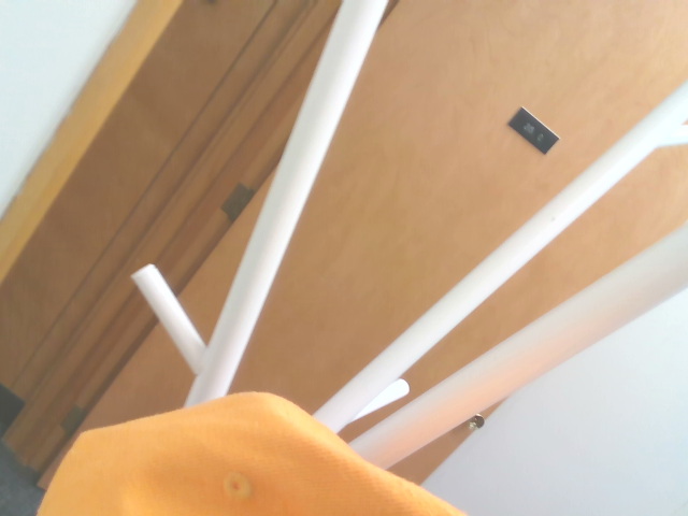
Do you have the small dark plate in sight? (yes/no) Yes.
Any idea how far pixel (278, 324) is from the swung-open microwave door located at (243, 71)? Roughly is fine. The camera can't see the swung-open microwave door from here.
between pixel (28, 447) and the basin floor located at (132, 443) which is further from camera I can't spot any basin floor.
